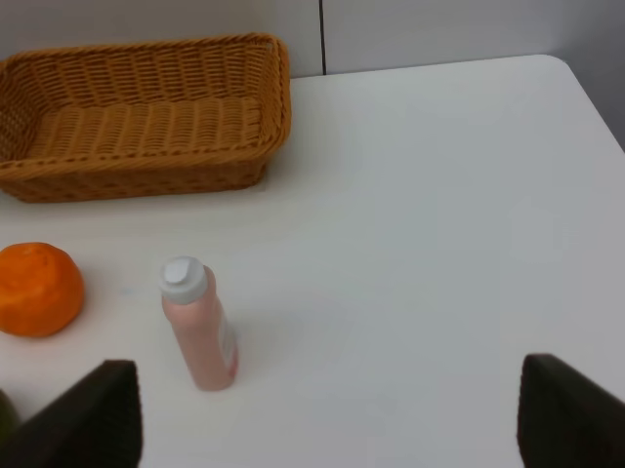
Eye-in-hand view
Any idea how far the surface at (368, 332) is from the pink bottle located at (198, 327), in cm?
14.2 centimetres
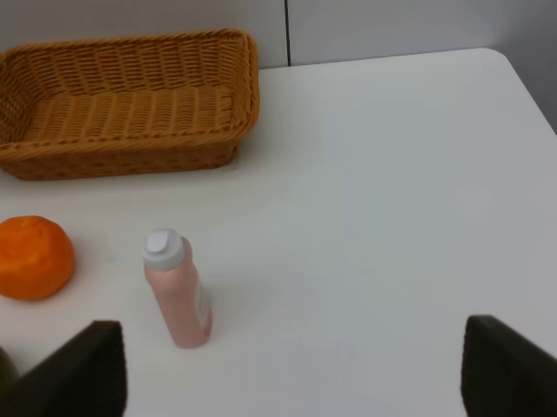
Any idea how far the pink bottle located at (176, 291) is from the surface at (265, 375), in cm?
10.1 centimetres
